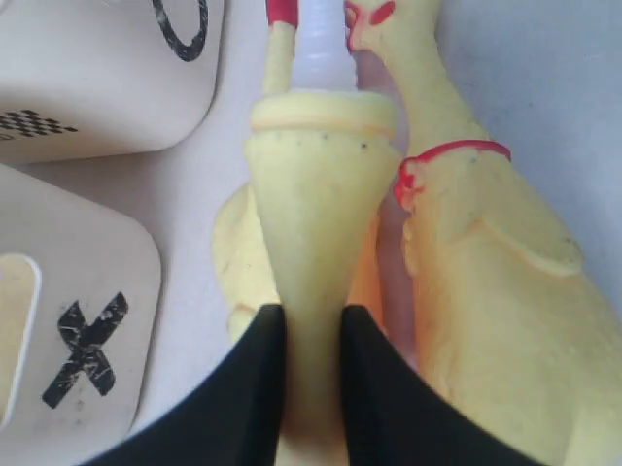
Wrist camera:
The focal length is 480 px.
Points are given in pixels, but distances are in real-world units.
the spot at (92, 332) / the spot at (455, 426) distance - 22.7 centimetres
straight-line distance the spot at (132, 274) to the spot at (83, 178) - 12.8 centimetres
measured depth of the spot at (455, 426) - 6.9 centimetres
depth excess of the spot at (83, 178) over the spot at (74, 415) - 12.3 centimetres
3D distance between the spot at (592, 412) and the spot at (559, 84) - 16.3 centimetres
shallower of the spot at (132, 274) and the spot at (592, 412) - the spot at (592, 412)
